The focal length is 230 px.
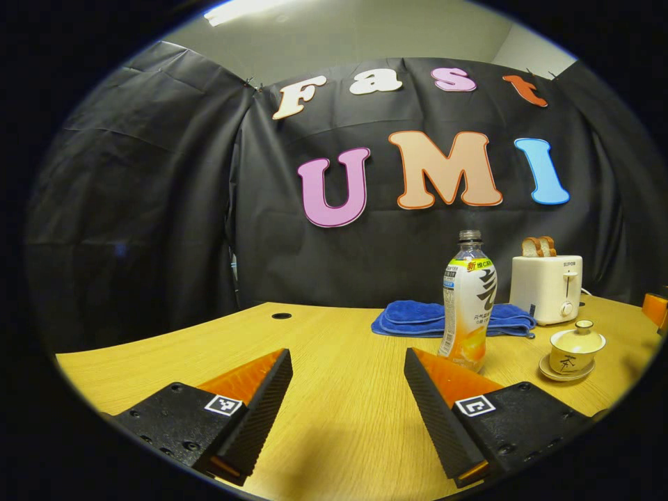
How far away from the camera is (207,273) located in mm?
793

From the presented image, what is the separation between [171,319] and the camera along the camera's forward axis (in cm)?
63.2

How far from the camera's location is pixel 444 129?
2.143 ft

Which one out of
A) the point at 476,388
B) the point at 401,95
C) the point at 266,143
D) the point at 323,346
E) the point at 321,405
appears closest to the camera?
the point at 476,388

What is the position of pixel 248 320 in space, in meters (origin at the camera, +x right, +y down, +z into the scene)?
(-0.248, 0.225, 0.579)

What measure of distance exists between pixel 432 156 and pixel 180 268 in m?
1.027

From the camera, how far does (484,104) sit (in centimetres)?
58.0

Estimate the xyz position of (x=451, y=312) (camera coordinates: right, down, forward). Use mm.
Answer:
(145, 87, 238)

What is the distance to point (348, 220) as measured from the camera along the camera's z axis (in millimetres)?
820

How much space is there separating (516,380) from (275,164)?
3.664 feet

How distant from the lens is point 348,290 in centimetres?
82.9

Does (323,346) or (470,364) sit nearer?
(470,364)

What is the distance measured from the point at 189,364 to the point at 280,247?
26.12 inches

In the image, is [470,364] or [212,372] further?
[212,372]

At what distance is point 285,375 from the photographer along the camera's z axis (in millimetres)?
124

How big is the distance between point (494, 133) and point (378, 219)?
639 millimetres

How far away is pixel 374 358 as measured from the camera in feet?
1.116

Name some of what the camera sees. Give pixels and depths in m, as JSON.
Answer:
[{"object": "wooden table", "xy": [337, 417], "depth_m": 0.181}]
